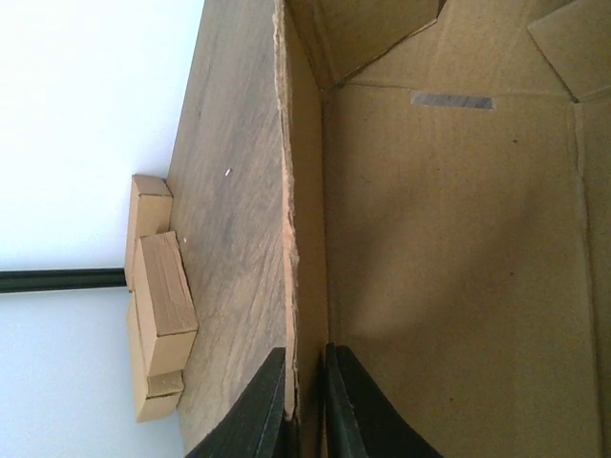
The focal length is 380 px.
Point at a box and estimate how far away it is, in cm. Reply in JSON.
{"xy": [166, 312], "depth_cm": 47.9}
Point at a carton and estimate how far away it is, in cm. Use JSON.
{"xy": [446, 128], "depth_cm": 12.4}
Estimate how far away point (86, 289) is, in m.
0.733
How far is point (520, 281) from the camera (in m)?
0.124
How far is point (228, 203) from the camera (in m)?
0.401
